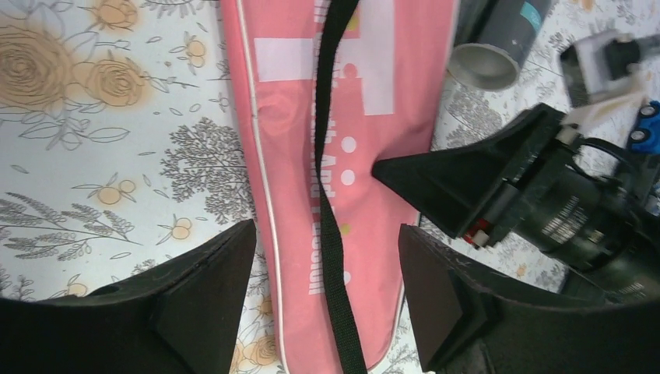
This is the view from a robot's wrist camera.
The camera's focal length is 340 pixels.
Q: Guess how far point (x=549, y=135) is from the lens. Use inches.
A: Approximately 7.9 in
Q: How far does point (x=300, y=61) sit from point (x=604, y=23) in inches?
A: Approximately 19.7 in
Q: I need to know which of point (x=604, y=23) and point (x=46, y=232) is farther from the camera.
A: Point (x=604, y=23)
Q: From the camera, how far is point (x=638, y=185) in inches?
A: Approximately 20.2 in
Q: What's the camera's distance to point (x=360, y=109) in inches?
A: Approximately 9.7 in
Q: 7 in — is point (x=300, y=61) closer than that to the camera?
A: No
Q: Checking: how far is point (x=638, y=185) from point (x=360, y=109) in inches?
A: Approximately 20.9 in
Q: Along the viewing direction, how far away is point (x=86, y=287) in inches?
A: Approximately 8.0 in
